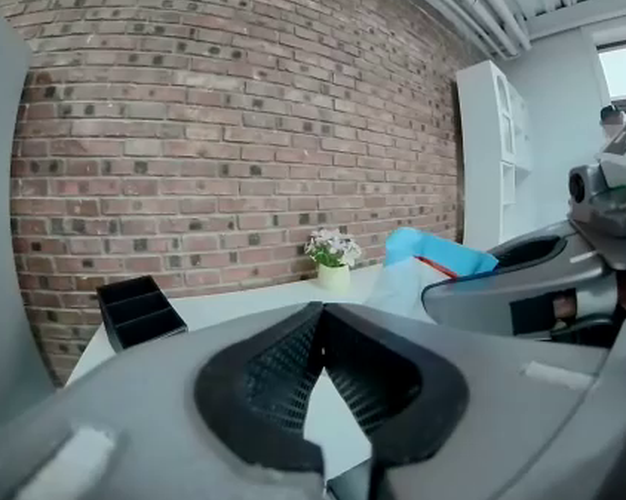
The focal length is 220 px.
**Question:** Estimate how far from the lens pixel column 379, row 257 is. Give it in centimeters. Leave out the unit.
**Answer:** 104.2

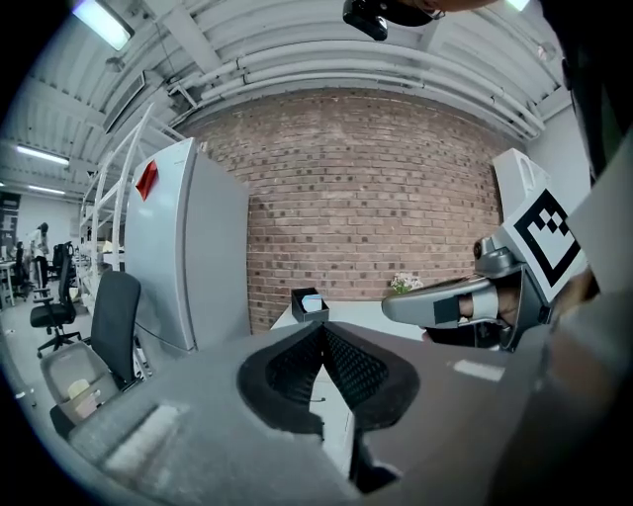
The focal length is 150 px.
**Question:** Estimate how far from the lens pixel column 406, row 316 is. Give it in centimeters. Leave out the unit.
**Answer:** 11.5

